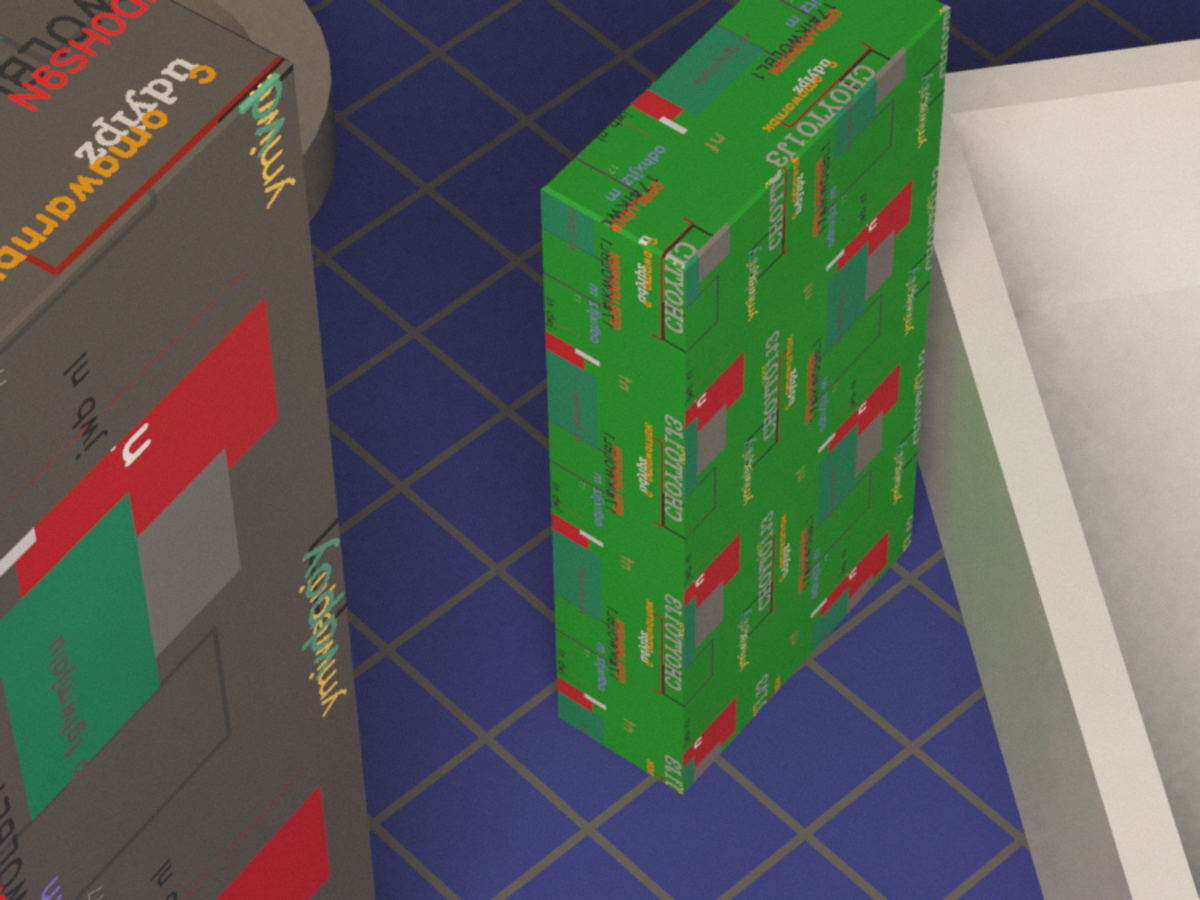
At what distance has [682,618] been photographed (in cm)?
86.1

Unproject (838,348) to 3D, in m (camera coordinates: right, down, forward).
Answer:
(0.049, -0.021, 0.859)

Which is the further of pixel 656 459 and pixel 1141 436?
pixel 1141 436

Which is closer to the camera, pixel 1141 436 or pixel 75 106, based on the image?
pixel 75 106

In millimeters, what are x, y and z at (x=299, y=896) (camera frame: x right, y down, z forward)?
(-56, 83, 774)

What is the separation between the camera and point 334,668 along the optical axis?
741 mm

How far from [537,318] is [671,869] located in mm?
161

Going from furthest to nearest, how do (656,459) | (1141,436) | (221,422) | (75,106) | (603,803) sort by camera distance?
(1141,436), (603,803), (656,459), (221,422), (75,106)

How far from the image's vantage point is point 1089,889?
2.768 ft

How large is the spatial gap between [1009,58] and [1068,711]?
10.31 inches

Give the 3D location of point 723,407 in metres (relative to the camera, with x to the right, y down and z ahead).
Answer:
(0.024, -0.008, 0.823)

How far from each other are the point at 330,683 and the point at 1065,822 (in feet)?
0.618

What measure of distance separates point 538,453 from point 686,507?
0.144 m

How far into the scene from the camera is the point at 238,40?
630 mm

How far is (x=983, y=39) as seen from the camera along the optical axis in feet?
3.467

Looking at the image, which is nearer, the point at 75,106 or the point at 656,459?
the point at 75,106

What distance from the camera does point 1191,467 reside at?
96.4 centimetres

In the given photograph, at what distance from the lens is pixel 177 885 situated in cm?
72.7

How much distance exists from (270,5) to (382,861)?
0.794ft

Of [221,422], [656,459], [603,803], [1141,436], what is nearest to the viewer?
[221,422]

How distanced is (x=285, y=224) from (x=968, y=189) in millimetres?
304

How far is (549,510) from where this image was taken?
3.157ft

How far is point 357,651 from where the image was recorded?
93.7cm
